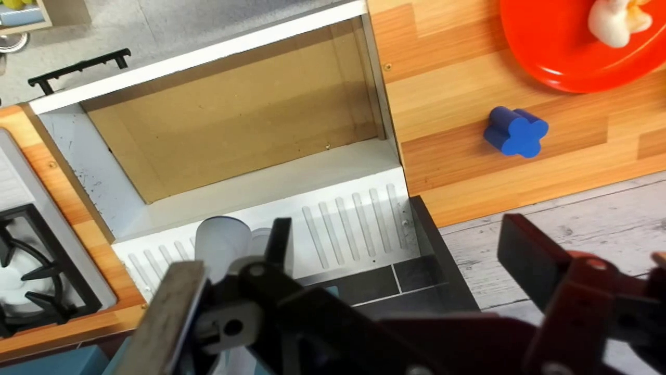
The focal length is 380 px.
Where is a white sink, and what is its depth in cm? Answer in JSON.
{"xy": [206, 57], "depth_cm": 33.7}
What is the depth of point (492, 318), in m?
0.10
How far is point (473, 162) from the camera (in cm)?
38.4
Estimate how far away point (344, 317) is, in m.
0.09
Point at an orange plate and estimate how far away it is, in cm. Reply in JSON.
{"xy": [562, 60], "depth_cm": 33.1}
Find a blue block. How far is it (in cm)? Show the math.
Pixel: (518, 133)
Endpoints: (489, 122), (540, 143)
Span in pixels = √((540 − 489)² + (143 − 122)²) = 55 px
Real span ≈ 4.8 cm
Distance from the camera = focal length × real span ÷ span in pixels = 380 × 4.8 ÷ 55 = 33.2 cm
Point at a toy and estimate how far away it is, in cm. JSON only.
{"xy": [613, 23], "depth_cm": 29.4}
